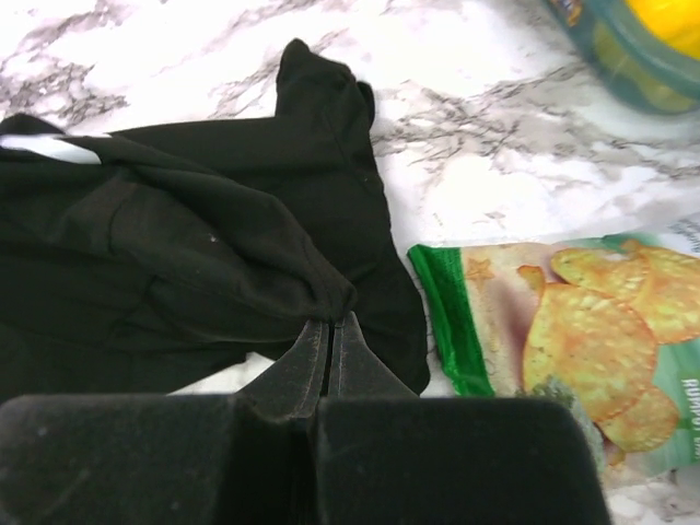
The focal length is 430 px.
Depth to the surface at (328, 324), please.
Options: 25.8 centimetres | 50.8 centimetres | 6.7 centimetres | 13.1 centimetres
13.1 centimetres

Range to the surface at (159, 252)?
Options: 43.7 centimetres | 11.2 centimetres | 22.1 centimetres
22.1 centimetres

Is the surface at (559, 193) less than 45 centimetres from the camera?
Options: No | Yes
Yes

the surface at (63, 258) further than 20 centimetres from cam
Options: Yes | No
Yes

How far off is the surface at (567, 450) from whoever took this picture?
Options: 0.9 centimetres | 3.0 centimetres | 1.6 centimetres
3.0 centimetres

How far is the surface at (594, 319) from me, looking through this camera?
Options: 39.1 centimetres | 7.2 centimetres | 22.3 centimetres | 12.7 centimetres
22.3 centimetres

